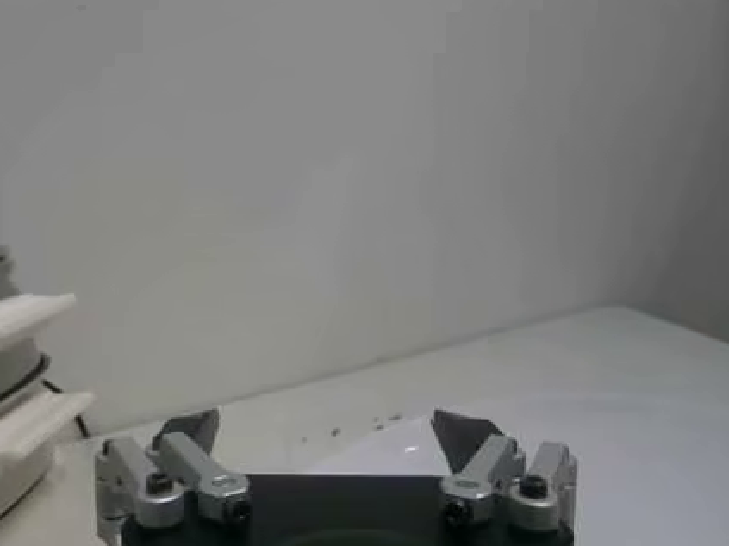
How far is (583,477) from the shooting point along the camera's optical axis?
14.34 inches

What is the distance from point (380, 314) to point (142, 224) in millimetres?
285

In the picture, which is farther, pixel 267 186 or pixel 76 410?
pixel 267 186

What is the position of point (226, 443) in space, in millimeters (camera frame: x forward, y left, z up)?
(529, 134, -165)

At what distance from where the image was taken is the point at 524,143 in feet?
2.068

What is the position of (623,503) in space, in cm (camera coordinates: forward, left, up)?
(33.2, -14.5, -13.1)

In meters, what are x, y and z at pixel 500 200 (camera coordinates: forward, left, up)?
(0.638, -0.146, 0.078)

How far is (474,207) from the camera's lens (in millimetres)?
636

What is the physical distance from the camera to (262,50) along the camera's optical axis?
591mm

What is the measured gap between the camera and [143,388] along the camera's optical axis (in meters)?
0.630

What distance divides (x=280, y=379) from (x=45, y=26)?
0.463 m

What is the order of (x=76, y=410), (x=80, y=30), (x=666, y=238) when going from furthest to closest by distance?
(x=666, y=238) → (x=80, y=30) → (x=76, y=410)

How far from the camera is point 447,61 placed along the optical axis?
609 mm

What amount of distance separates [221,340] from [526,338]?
336mm

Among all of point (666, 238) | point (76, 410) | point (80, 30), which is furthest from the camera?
point (666, 238)

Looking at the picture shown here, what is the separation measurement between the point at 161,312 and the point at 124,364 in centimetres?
7.6

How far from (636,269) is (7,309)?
62.9 cm

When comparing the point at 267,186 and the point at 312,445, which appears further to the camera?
the point at 267,186

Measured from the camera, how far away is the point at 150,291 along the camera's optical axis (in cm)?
61.6

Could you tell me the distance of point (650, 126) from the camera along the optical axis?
25.27 inches

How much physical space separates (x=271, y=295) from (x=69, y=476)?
1.055 ft

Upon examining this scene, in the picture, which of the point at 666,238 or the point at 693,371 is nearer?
the point at 693,371

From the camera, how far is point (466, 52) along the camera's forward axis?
0.609m
